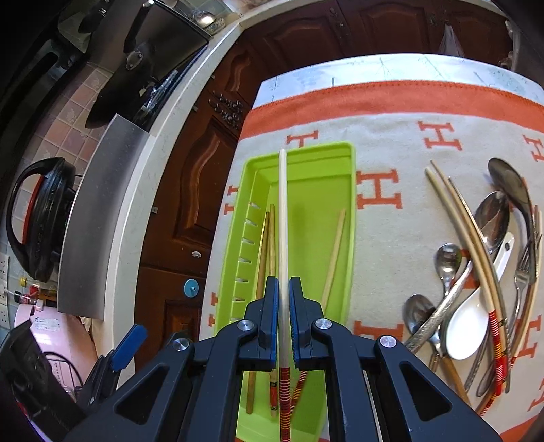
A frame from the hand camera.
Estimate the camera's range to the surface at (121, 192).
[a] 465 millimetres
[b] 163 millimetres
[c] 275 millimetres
c
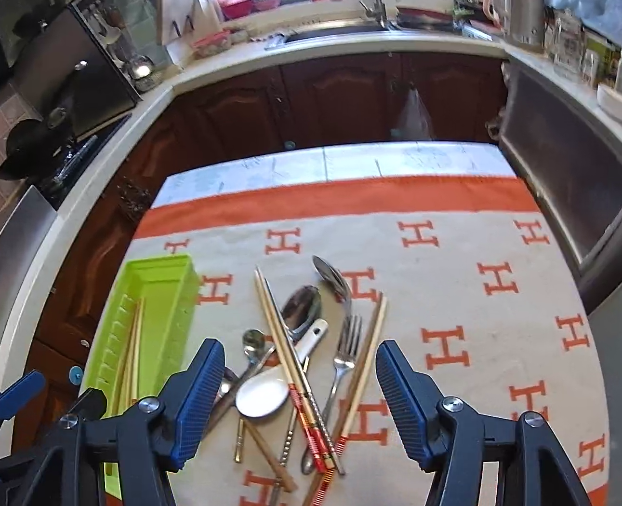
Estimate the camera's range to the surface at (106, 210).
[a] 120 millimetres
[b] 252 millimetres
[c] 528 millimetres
c
